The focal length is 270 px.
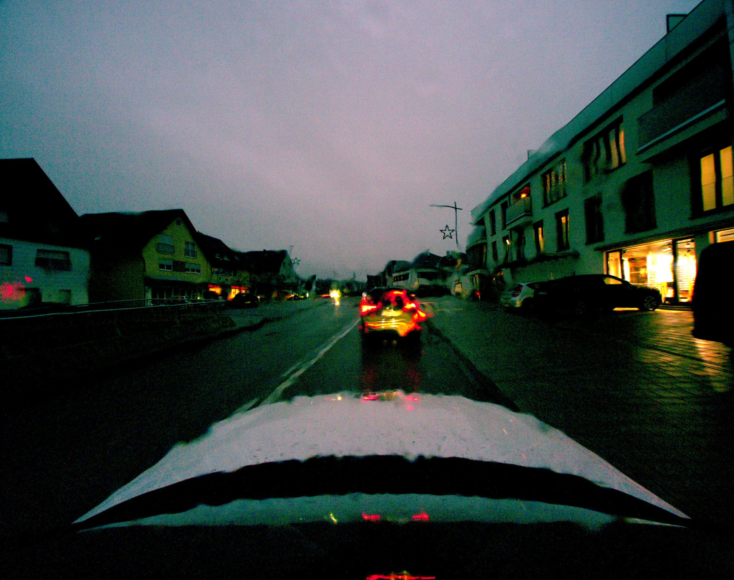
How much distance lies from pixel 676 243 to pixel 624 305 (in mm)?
3540

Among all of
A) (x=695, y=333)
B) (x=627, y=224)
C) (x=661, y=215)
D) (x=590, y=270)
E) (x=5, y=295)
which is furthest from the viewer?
(x=5, y=295)

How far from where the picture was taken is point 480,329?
374 inches

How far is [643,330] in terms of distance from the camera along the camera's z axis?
693 cm

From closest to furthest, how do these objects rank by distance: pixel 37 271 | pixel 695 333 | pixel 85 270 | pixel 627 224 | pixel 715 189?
pixel 695 333
pixel 715 189
pixel 627 224
pixel 37 271
pixel 85 270

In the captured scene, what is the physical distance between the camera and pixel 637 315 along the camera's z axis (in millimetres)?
9097

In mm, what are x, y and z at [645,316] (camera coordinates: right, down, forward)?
(8698, 884, 8734)

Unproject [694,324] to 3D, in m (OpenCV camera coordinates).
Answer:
(5.75, 0.63, 4.90)

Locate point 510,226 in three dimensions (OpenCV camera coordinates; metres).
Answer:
(11.35, -5.03, 22.45)

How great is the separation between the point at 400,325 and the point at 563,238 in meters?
15.5

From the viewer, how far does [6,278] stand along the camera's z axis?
20.0 m

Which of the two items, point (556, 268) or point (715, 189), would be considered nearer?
point (715, 189)

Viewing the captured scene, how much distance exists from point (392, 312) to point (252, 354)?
12.4ft

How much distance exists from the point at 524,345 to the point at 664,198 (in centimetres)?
1028

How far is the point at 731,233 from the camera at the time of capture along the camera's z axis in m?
8.89

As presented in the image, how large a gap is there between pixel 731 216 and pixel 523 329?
7701 millimetres

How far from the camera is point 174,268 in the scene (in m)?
34.5

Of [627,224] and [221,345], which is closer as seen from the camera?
[221,345]

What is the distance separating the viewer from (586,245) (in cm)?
1506

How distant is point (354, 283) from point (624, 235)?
18.9m

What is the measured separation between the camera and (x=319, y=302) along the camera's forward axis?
1313 inches

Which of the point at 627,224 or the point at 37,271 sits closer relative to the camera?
the point at 627,224

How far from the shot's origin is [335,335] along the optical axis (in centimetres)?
944
